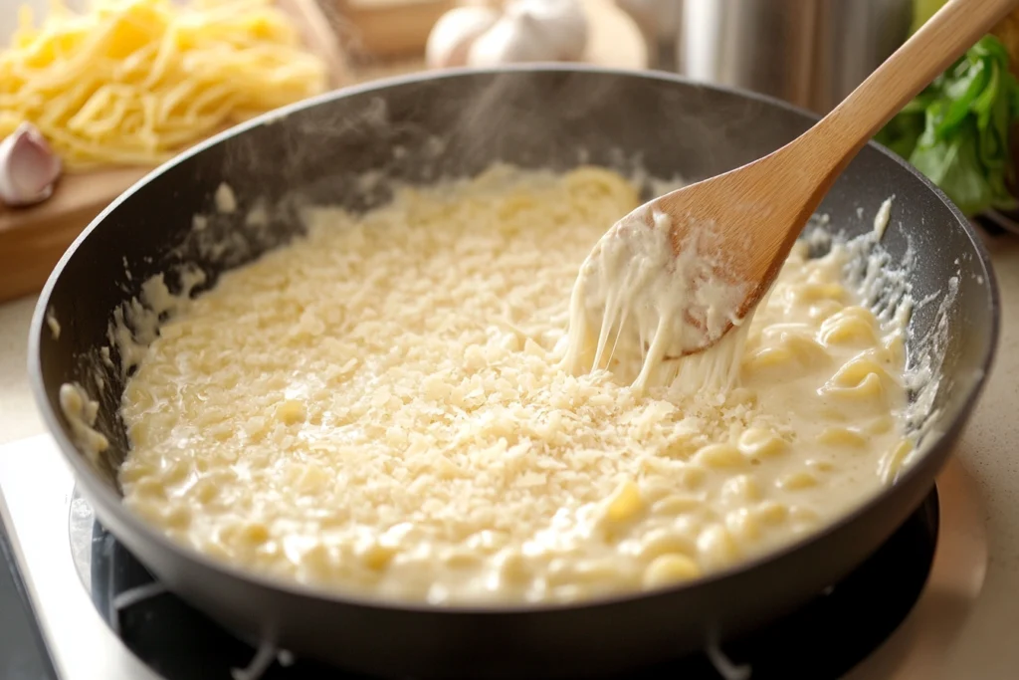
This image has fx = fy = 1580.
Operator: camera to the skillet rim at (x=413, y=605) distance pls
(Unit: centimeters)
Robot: around 42.2 cm
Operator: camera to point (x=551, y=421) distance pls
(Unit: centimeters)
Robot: around 53.8 cm
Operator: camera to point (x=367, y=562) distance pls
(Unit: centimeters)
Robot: around 48.6 cm
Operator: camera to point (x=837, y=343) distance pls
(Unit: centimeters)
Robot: around 58.5 cm
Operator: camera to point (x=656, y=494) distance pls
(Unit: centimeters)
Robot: around 51.2 cm
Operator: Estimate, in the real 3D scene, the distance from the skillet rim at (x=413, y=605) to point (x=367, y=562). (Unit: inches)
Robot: around 2.6 in
